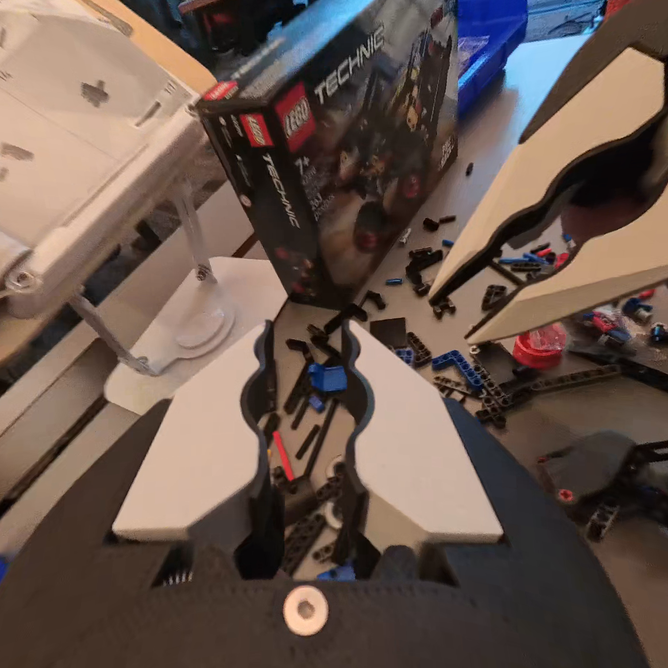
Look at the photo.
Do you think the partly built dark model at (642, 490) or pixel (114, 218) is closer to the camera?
partly built dark model at (642, 490)
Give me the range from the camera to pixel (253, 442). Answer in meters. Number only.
0.077
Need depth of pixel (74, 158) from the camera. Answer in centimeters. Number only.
24.6
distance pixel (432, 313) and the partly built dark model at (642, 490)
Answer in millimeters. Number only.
186
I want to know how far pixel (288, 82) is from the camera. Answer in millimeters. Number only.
231
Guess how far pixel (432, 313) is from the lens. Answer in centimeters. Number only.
33.0
